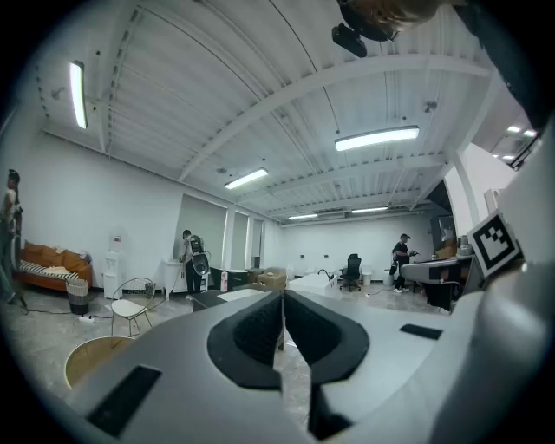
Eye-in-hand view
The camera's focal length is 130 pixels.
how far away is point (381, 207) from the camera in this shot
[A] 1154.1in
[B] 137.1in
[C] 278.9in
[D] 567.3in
B
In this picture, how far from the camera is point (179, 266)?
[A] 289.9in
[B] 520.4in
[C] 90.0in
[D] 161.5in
C
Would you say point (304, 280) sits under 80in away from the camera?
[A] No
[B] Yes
A
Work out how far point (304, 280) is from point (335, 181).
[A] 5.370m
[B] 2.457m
B
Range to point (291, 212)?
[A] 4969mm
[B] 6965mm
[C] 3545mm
A
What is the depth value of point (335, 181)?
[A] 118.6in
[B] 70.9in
A
